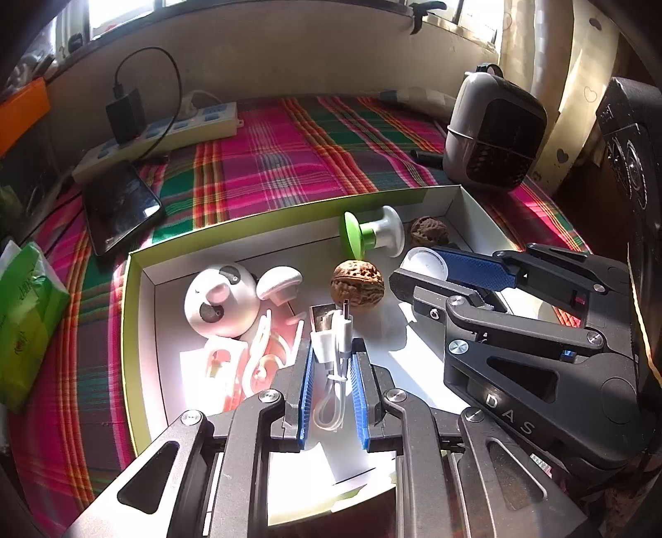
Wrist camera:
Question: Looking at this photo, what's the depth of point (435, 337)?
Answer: 143mm

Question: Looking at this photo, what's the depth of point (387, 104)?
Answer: 363mm

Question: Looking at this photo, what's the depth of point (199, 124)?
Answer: 233mm

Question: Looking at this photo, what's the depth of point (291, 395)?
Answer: 80mm

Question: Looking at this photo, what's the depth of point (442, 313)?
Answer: 105mm

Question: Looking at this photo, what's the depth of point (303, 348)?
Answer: 106mm

